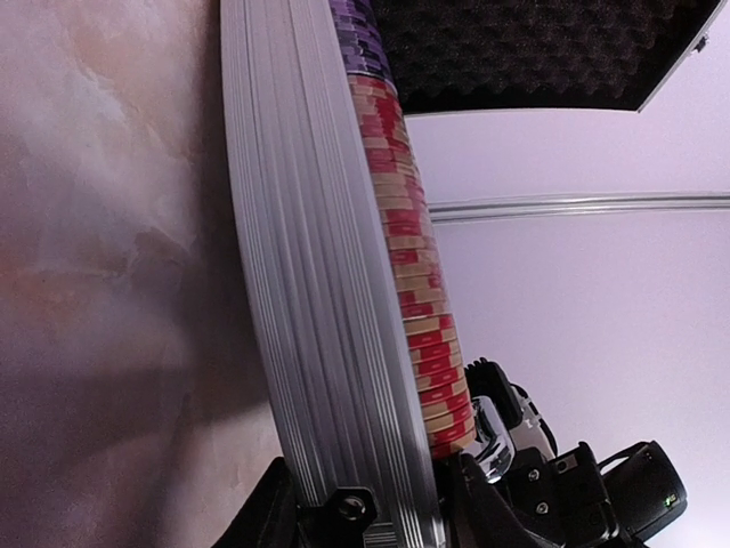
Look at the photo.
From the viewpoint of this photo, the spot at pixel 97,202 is 70 mm away.
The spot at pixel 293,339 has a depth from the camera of 78 mm.
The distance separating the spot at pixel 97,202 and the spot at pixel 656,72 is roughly 330 mm.
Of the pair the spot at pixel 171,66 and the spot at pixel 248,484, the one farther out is the spot at pixel 248,484.
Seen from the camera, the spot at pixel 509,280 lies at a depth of 697 mm.
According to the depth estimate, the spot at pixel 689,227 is 642 mm from the camera.
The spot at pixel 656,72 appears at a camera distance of 213 mm.
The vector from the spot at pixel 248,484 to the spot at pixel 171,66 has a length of 130 mm.
